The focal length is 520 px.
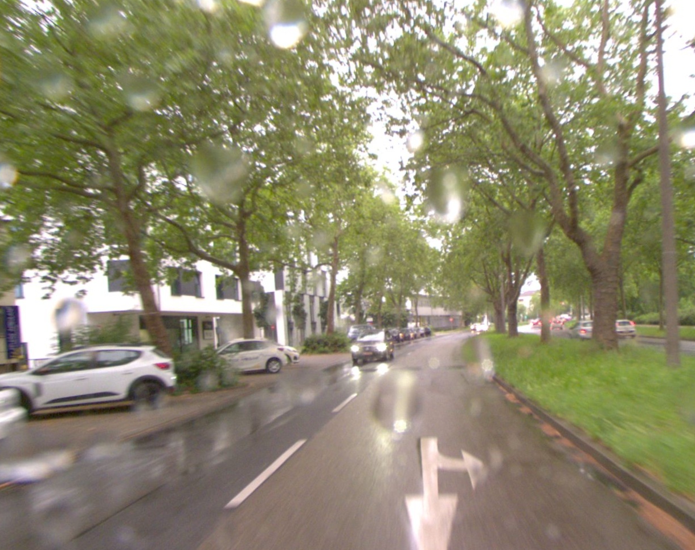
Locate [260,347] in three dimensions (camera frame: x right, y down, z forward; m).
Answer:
(-3.55, 3.18, 22.70)

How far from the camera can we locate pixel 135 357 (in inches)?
495

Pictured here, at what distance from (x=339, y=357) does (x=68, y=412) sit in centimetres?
2063

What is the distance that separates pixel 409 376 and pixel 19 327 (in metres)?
15.1

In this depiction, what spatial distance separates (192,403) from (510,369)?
28.4 ft

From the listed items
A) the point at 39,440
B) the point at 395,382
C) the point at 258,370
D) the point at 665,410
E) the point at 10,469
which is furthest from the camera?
the point at 258,370

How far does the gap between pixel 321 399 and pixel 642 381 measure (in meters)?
7.53

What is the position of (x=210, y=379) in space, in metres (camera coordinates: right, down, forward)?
(-3.88, 3.13, 15.70)

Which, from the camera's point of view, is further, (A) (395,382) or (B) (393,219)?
(B) (393,219)

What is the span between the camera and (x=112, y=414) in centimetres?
1297

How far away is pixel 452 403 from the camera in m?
10.4

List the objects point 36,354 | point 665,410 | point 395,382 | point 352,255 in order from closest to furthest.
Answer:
point 665,410, point 395,382, point 36,354, point 352,255

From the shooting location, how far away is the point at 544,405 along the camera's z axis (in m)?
8.10

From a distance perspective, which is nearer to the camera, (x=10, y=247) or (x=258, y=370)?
(x=10, y=247)

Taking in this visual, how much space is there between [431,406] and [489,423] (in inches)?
96.5

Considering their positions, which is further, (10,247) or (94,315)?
(94,315)

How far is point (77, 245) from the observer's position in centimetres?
2186

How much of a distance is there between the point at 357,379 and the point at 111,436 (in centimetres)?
858

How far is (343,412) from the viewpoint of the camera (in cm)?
1050

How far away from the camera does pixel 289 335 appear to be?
5985cm

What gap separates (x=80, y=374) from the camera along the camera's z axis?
1322 cm

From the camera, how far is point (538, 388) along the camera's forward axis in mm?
9863

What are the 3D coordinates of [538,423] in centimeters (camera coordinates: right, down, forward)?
(317, 241, 796)
